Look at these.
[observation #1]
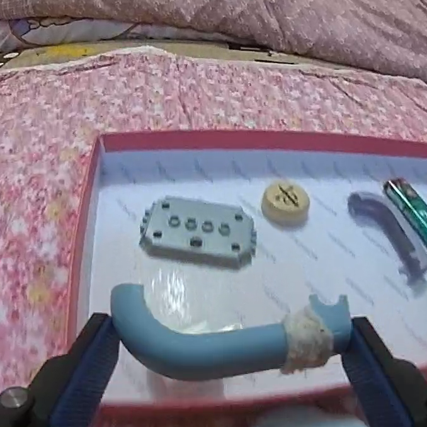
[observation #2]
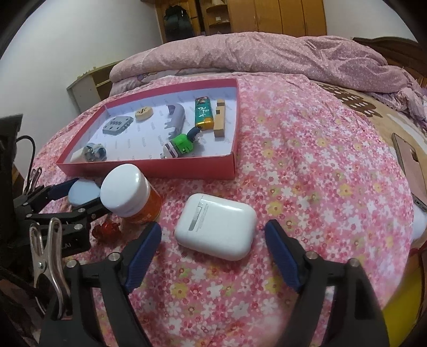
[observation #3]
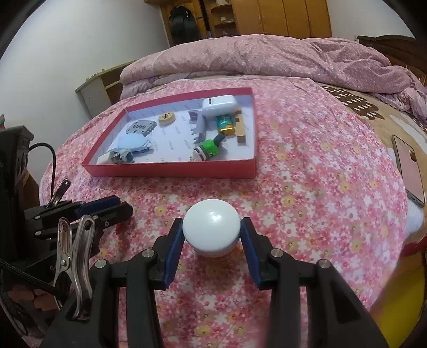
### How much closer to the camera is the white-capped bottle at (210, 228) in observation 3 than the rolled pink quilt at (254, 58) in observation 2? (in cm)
41.1

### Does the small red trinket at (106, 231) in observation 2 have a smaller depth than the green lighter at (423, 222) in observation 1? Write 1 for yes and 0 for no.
1

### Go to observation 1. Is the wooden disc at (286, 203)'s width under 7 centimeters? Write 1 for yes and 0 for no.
1

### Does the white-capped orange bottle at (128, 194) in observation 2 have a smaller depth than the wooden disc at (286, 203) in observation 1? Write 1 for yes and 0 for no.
1

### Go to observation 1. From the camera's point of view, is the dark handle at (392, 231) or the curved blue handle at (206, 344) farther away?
dark handle

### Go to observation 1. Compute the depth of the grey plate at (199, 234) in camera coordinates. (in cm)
22.5

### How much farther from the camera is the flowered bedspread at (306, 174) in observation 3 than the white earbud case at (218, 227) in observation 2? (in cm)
5.6

